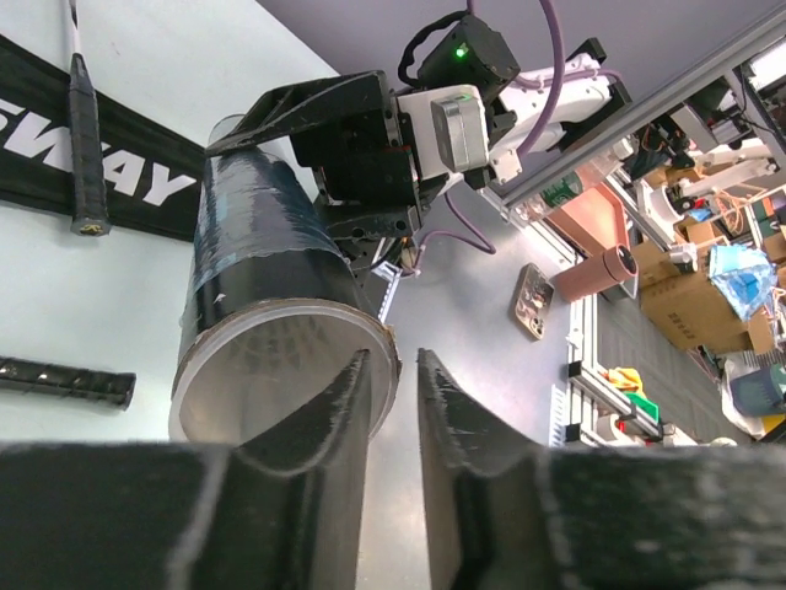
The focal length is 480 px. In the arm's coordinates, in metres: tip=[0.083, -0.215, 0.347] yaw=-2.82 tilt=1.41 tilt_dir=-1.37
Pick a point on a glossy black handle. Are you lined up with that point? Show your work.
Glossy black handle: at (20, 375)
Spot straight below the gripper: (382, 360)
Offset right in the image ≈ -0.104 m
Offset up in the image ≈ 0.062 m (as if seen from straight overhead; perspective puts the point's pixel below the landing spot)
Image right, in the arm's axes = (cos(yaw), sin(yaw)) = (cos(-2.82), sin(-2.82)) = (-0.949, -0.316)
Image up, in the arm's axes = (-sin(yaw), cos(yaw)) = (0.316, -0.949)
Move = offset right × image right + offset up × image up = -0.104 × (-0.949, -0.316) + 0.062 × (0.316, -0.949) = (0.118, -0.026) m
New position = tip + move = (0.083, -0.215) + (0.118, -0.026) = (0.201, -0.241) m
Length of the move = √(0.118² + (-0.026)²) = 0.121 m
Lined up (within 0.02 m)? 0.121 ≥ 0.02, so no
